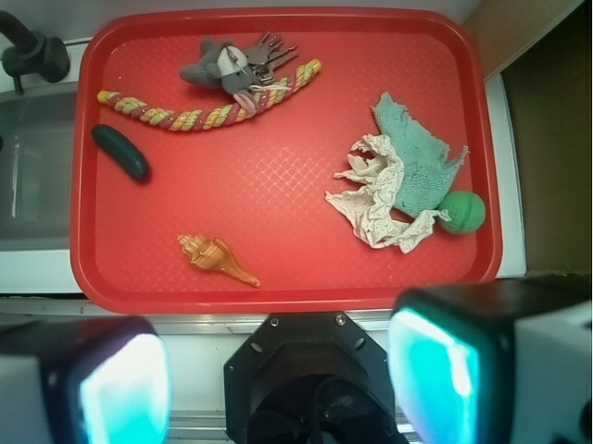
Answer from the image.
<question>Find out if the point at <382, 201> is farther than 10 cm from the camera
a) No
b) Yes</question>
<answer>b</answer>
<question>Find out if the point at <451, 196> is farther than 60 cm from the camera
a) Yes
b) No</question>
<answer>b</answer>
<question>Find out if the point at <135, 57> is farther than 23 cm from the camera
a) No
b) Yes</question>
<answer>b</answer>
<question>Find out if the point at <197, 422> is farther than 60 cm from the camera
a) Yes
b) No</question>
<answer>b</answer>
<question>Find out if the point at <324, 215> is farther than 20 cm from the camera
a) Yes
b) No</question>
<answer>a</answer>
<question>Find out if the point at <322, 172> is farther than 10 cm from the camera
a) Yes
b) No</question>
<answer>a</answer>
